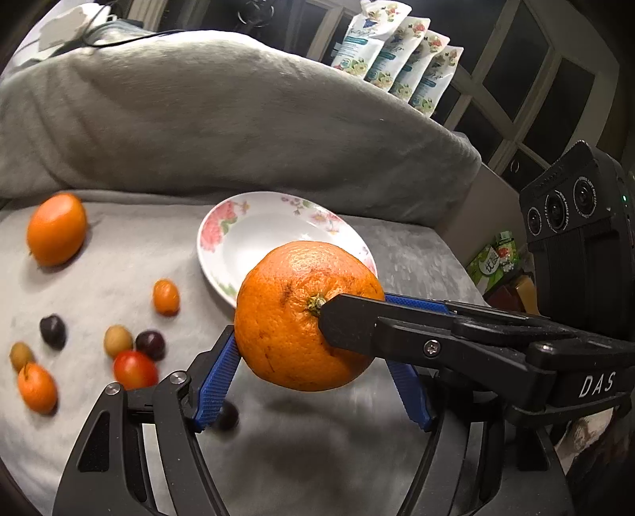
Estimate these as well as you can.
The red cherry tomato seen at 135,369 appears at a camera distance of 0.110 m.
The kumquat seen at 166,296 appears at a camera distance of 0.161 m.
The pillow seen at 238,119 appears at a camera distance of 0.207 m.
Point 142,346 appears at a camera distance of 0.130 m.
